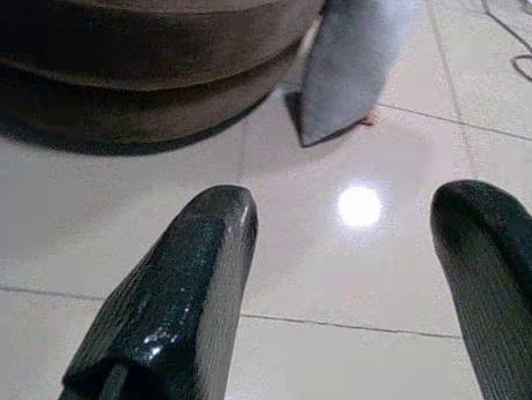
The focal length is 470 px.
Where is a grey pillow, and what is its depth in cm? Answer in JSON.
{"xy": [363, 35], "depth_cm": 88.3}
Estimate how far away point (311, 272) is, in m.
0.856
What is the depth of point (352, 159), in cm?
103.9
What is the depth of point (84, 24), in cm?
60.9
